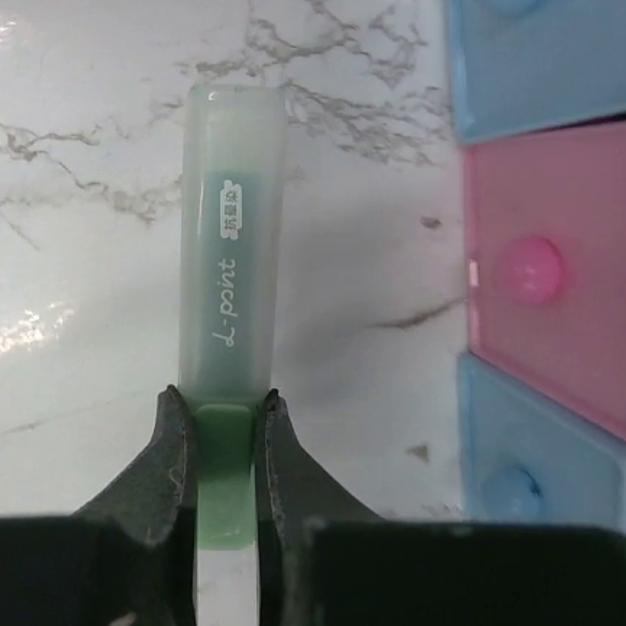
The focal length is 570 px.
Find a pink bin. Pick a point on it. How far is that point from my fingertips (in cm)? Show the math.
Where the fingertips would meet: at (232, 410), depth ≈ 14.9 cm
Pink bin: at (587, 215), depth ≈ 13.5 cm
Ahead = object depth - fingertip depth = 13.5 - 14.9 = -1.4 cm
Right of the fingertips ≈ 8.6 cm
Down from the fingertips ≈ -4.9 cm
Straight-line distance = √(ahead² + right² + down²) = √((-1.4)² + 8.6² + (-4.9)²) = 10.0 cm
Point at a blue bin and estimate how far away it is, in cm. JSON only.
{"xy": [547, 54], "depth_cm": 13.4}
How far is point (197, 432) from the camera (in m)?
0.116
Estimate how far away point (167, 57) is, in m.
0.159
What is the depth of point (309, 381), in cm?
19.5
